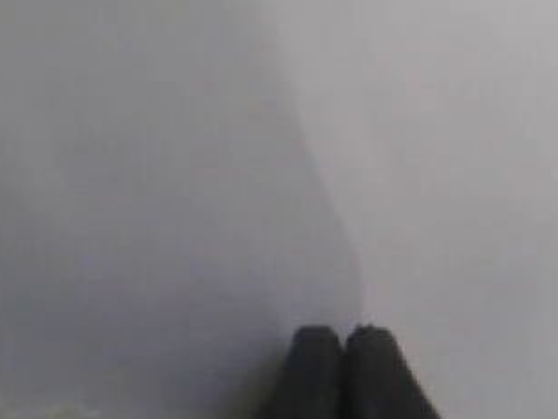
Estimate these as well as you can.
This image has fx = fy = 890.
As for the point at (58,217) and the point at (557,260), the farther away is the point at (557,260).
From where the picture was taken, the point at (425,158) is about 13.2 cm away.
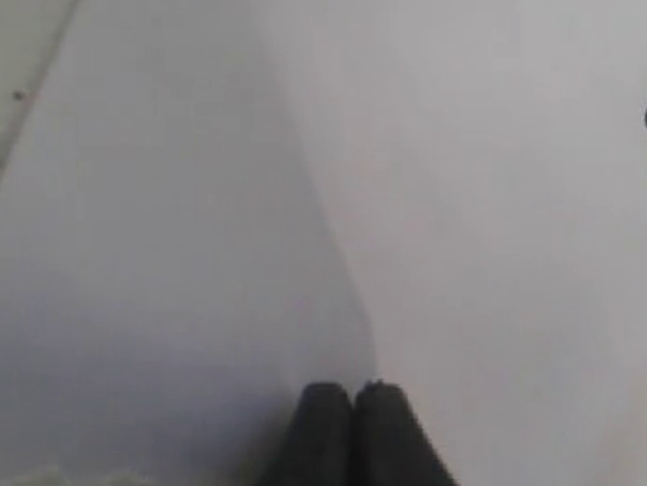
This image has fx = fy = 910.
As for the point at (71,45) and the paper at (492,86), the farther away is the paper at (492,86).
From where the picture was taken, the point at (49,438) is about 10.8 cm away.
